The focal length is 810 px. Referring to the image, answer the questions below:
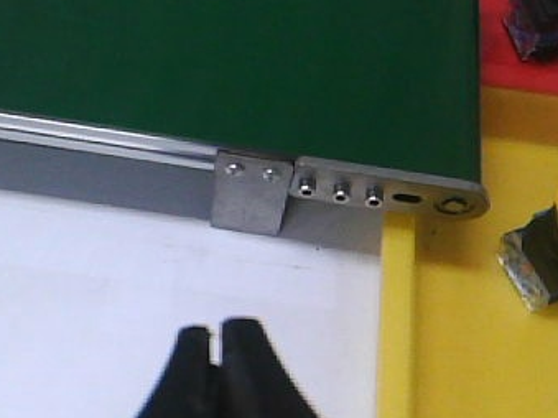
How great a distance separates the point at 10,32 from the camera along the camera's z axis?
351 millimetres

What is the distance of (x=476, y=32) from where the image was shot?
1.250 ft

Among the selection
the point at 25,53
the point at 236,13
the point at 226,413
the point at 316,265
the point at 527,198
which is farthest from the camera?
the point at 527,198

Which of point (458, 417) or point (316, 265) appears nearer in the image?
point (458, 417)

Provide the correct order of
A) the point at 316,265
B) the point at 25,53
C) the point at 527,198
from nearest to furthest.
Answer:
1. the point at 25,53
2. the point at 316,265
3. the point at 527,198

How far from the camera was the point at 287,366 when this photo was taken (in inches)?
14.57

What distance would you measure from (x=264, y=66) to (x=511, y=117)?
0.475ft

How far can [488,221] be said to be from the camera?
41.4 cm

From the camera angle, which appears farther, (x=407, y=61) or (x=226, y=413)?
(x=407, y=61)

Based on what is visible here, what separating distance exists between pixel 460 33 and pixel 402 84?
1.64 inches

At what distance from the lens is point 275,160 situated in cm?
33.9

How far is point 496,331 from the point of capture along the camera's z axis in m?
0.387

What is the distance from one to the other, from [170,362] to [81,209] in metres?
0.307

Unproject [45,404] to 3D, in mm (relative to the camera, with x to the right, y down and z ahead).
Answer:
(-101, 84, 350)

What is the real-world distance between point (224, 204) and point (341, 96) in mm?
74

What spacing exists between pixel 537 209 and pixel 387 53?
118 millimetres

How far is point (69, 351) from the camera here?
36.1 centimetres

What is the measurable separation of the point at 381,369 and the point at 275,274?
7.1 cm

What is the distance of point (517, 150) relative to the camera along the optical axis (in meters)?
0.434

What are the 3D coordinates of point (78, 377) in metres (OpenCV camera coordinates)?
(-0.089, 0.074, 0.357)

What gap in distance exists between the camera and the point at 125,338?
0.367 meters

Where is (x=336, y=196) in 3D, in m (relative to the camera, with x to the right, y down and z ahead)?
(0.024, -0.005, 0.347)

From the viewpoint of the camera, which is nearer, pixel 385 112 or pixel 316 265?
pixel 385 112
